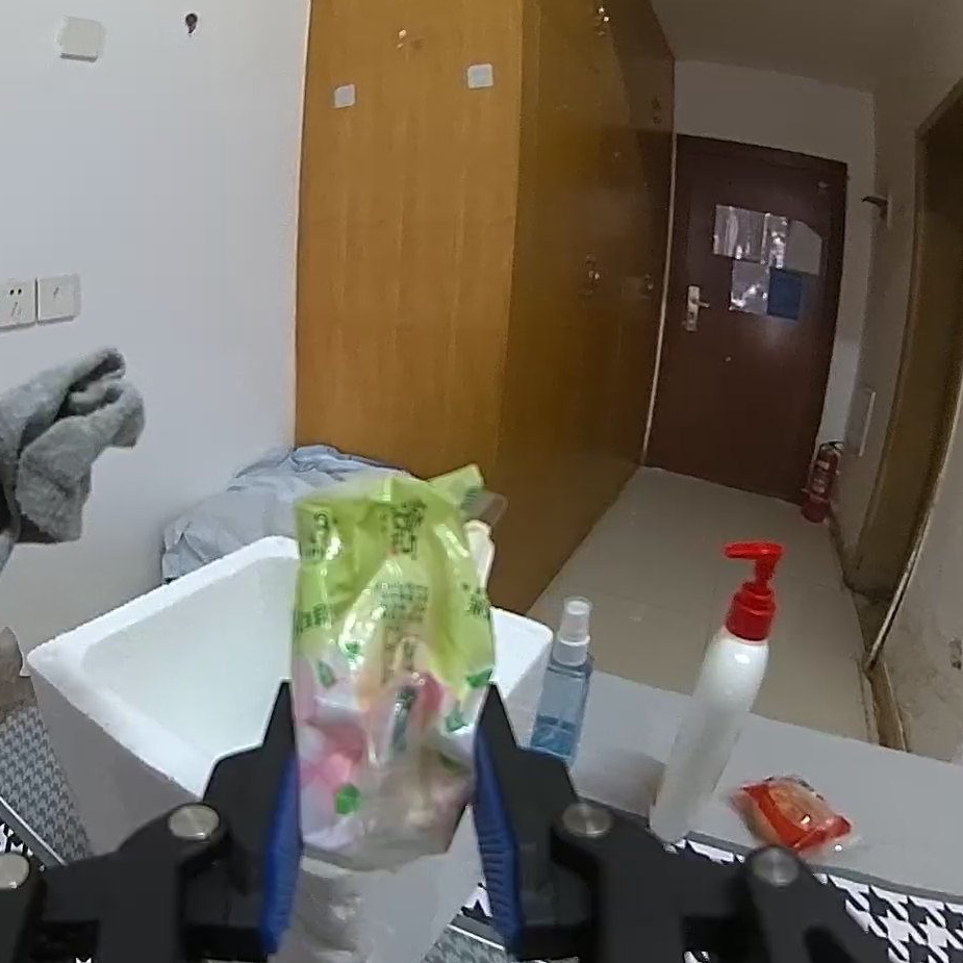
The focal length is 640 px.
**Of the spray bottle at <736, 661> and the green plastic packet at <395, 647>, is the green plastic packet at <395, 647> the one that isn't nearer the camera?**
No

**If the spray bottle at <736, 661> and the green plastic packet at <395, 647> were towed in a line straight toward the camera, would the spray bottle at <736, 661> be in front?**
No

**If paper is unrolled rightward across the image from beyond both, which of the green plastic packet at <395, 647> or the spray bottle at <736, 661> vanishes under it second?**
The spray bottle

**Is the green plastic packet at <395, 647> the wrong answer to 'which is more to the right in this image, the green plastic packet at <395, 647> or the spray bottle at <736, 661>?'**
Yes

